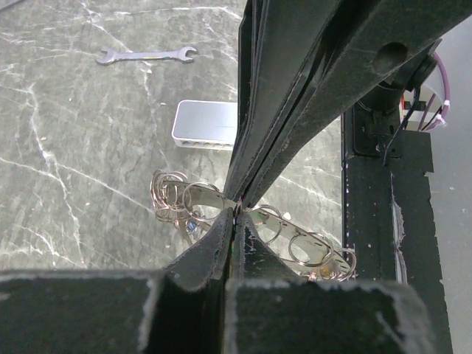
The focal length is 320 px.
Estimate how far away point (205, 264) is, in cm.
8.4
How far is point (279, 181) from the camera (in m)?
0.448
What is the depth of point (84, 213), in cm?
43.1
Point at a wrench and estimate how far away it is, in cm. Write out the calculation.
Position in the image: (113, 57)
Edges: (104, 56), (186, 54)
Size in the image = √((186 − 104)² + (56 − 54)²) = 82 px
Actual size ≈ 14.4 cm
Distance = focal length × actual size ÷ size in the image = 320 × 14.4 ÷ 82 = 56.2 cm
